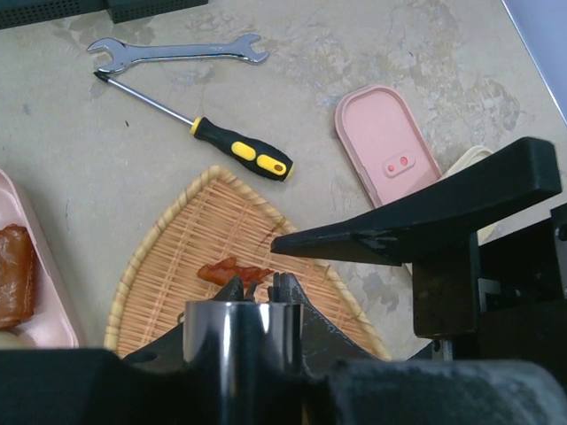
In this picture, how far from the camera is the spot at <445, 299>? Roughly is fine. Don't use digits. seventeen centimetres
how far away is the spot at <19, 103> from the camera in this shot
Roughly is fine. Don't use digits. thirty-two centimetres
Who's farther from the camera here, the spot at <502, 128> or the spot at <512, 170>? the spot at <502, 128>
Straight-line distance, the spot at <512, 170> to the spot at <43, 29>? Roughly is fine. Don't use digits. thirty-nine centimetres
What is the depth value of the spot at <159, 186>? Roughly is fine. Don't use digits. thirty-five centimetres
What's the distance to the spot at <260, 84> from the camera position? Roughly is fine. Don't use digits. forty centimetres
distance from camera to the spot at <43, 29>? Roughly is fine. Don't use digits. thirty-four centimetres
